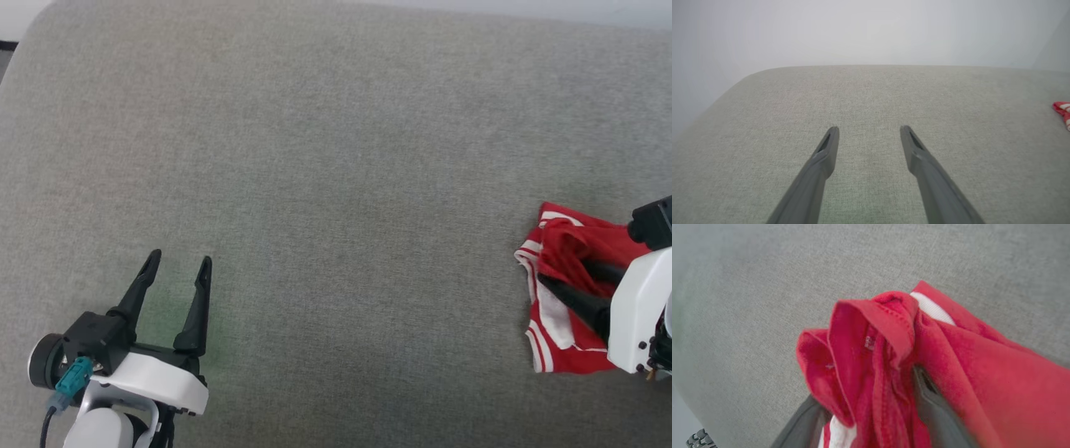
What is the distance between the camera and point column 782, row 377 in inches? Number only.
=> 6.4
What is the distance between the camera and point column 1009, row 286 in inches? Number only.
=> 4.8
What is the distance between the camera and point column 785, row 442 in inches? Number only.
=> 2.4
